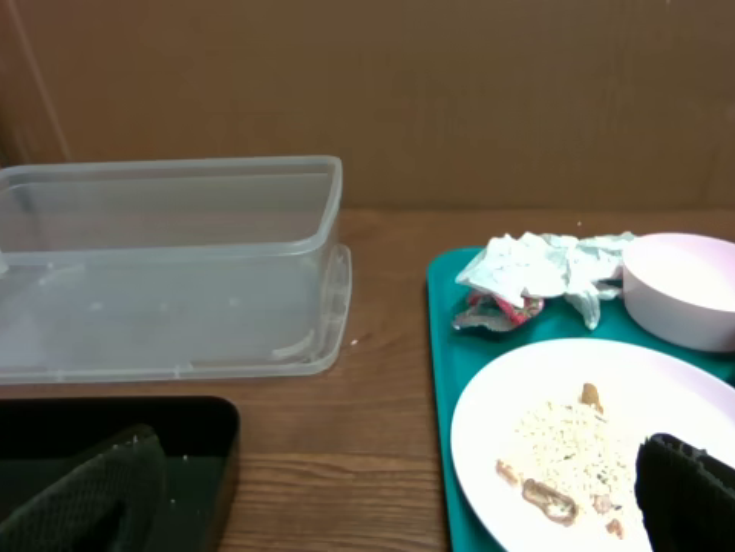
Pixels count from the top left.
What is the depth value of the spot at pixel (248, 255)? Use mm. approx. 313 mm
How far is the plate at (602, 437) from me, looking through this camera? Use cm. approx. 28.2 cm
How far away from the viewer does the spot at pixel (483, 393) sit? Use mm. approx. 302 mm
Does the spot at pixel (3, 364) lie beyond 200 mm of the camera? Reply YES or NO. YES
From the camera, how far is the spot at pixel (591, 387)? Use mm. approx. 305 mm
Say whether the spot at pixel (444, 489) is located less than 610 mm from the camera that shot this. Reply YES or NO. YES
